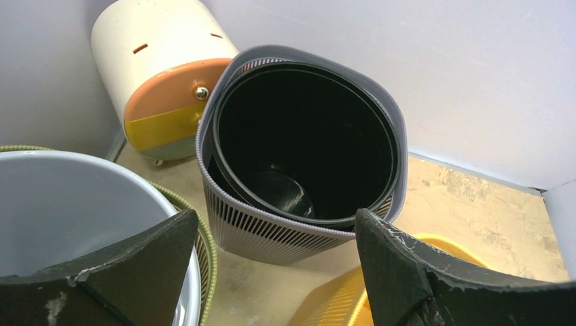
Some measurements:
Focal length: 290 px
<question>Is the dark grey basket at column 285, row 238 at a distance of less than 12 in from the tips of the gripper fingers?
A: No
B: Yes</question>
<answer>B</answer>
